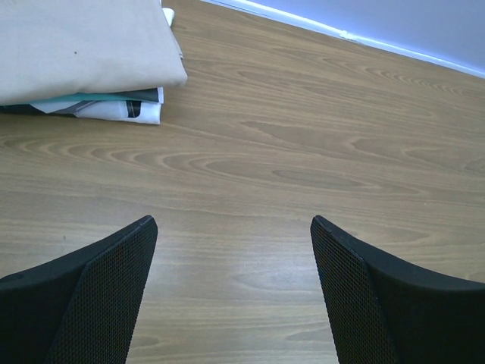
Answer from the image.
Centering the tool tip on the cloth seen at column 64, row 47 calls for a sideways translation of 17.6 centimeters to the left.
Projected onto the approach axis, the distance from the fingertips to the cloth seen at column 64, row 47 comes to 21.7 centimeters.
